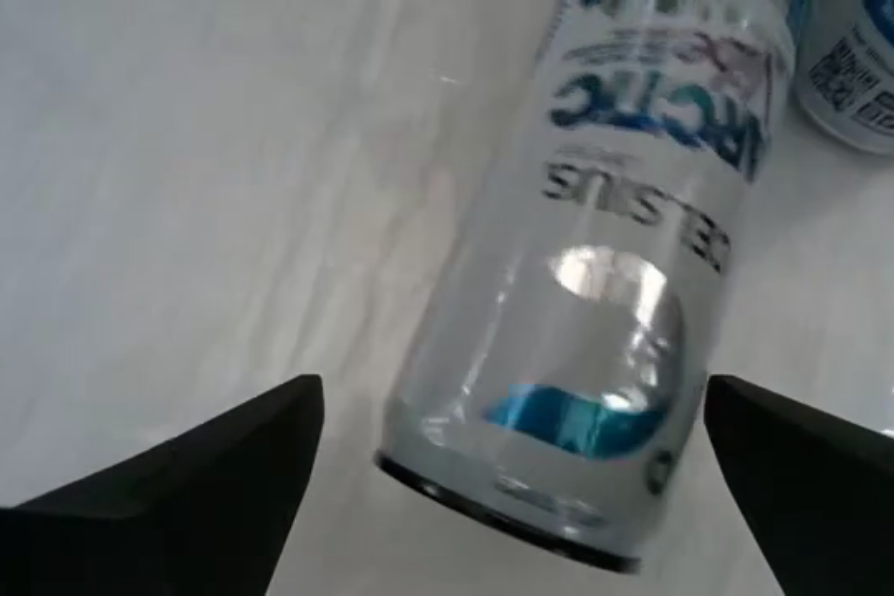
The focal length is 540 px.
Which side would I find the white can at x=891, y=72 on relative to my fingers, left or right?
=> right
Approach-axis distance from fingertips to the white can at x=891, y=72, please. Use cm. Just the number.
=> 3.9
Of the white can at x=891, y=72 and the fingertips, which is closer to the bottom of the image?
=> the fingertips
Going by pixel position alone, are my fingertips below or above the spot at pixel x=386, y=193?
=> below
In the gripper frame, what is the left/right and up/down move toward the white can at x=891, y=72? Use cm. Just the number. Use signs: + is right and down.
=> 9.1, -6.4
